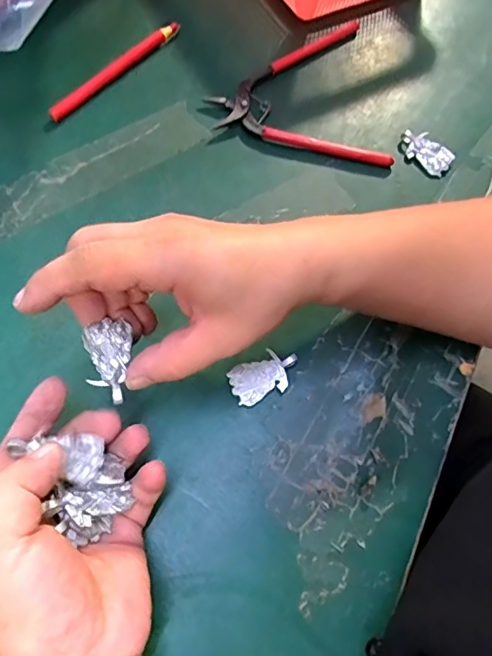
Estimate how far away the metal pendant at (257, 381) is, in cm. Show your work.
Edges: (231, 393), (297, 357)
True span parallel to the image plane ≈ 4.5 cm
Span in the image = √((297 − 231)² + (393 − 357)²) = 75 px
Focal length ≈ 490 px
Depth = focal length × true span ÷ span in the image = 490 × 4.5 ÷ 75 = 29.4 cm
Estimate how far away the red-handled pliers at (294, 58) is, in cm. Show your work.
Edges: (204, 99), (394, 162)
True span parallel to the image plane ≈ 16.5 cm
Span in the image = √((394 − 204)² + (162 − 99)²) = 200 px
Depth = focal length × true span ÷ span in the image = 490 × 16.5 ÷ 200 = 40.4 cm
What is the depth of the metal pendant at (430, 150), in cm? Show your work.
Edges: (401, 136), (450, 167)
True span parallel to the image plane ≈ 4.5 cm
Span in the image = √((450 − 401)² + (167 − 136)²) = 58 px
Depth = focal length × true span ÷ span in the image = 490 × 4.5 ÷ 58 = 38.0 cm
